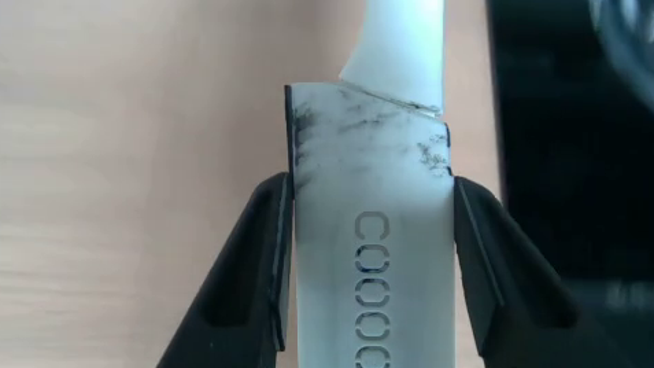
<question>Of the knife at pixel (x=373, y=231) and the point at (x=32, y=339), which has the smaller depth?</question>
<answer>The knife at pixel (x=373, y=231)</answer>
